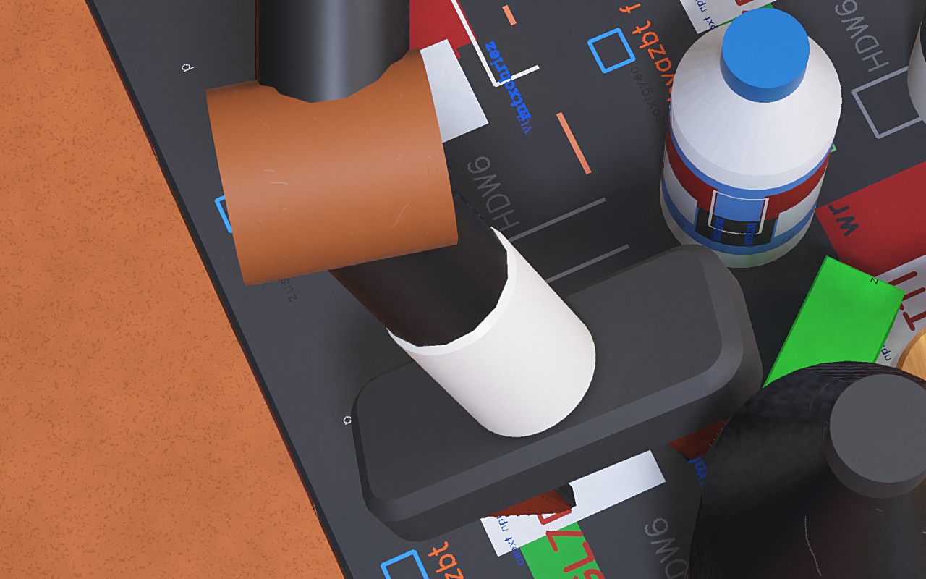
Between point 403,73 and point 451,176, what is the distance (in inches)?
12.79

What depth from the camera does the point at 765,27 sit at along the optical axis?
38.79 inches

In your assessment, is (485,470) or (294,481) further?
(294,481)

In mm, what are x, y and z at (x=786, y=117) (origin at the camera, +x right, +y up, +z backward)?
(113, 60, -999)

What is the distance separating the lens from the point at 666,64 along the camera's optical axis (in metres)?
1.133

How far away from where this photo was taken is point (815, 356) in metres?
1.049

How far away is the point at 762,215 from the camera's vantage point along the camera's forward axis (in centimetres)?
105.1

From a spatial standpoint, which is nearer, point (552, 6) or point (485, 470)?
point (485, 470)

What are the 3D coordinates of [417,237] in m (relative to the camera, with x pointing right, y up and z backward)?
(-0.013, 0.015, -0.800)

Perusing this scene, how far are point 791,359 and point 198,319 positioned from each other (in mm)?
932

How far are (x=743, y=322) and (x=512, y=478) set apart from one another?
0.288 feet

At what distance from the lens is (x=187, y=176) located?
1.122 meters

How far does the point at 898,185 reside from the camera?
111.4 cm

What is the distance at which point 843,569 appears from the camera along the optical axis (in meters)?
0.796

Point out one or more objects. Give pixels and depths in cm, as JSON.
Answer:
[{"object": "bottle", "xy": [749, 138], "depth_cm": 100.4}]

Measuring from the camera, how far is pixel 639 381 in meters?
0.894

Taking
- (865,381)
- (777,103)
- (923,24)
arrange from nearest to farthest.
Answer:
(865,381), (777,103), (923,24)

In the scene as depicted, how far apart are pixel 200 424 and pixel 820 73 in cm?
96.0
